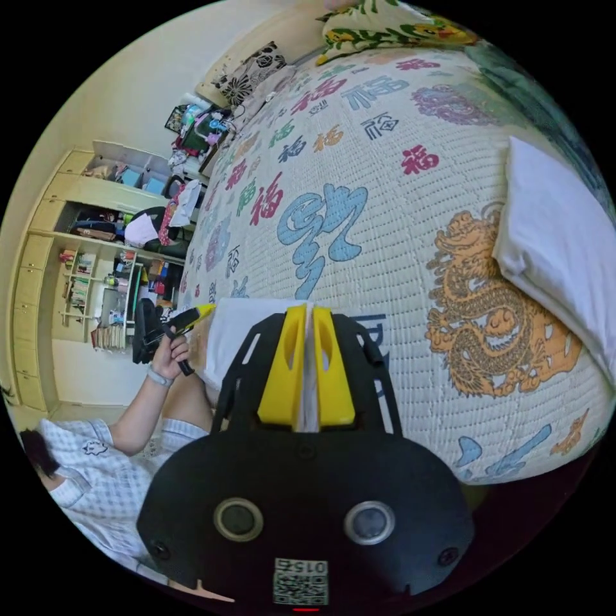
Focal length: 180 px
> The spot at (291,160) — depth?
35.6 cm
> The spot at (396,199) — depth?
19.6 cm
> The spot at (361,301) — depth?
22.1 cm
